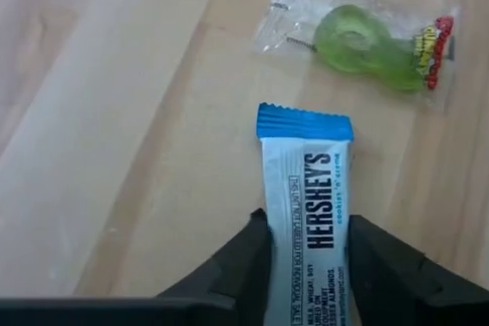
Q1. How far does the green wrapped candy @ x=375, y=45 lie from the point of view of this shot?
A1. 11.1cm

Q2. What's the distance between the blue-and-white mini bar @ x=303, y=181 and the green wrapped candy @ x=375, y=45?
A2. 5.6cm

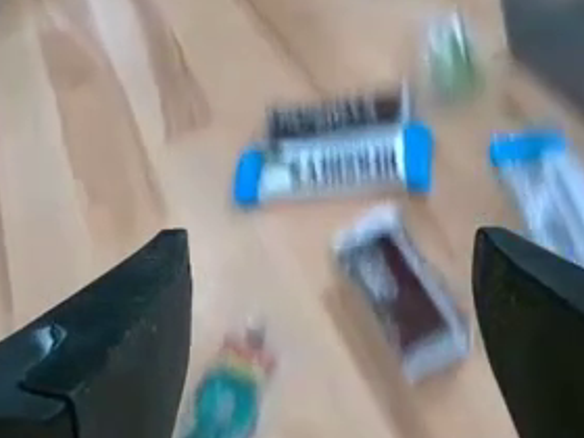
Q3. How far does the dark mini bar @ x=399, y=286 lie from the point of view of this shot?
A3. 27.1cm

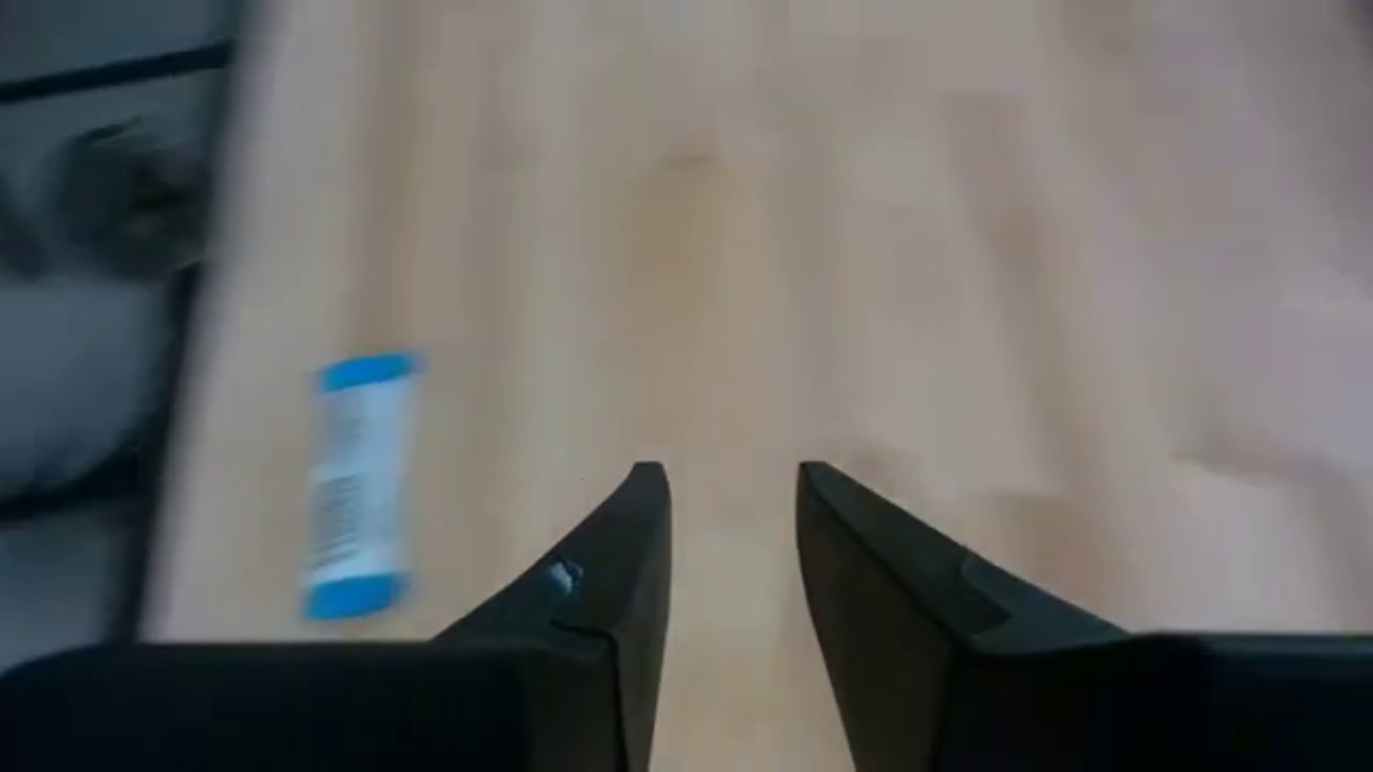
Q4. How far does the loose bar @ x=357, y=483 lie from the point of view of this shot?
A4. 25.4cm

